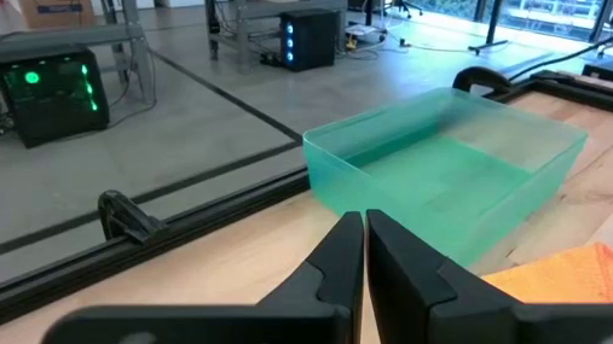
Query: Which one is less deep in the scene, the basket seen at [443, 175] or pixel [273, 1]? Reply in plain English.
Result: In this photo, of the basket seen at [443, 175] and pixel [273, 1], the one closer to the camera is the basket seen at [443, 175].
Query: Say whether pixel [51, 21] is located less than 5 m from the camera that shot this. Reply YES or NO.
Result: YES
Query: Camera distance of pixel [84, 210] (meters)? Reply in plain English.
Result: The distance between the camera and pixel [84, 210] comes out to 1.69 m.
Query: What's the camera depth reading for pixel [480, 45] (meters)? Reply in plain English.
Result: Measured from the camera, pixel [480, 45] is 3.95 m away.
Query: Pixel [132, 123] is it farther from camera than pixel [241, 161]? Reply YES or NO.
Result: YES
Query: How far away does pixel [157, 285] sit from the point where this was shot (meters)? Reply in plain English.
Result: Measured from the camera, pixel [157, 285] is 0.31 m away.
